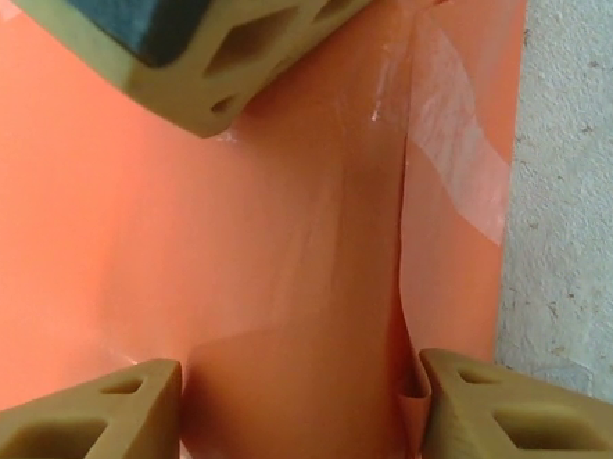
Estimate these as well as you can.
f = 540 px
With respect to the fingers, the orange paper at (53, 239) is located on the left.
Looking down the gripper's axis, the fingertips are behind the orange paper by three centimetres.
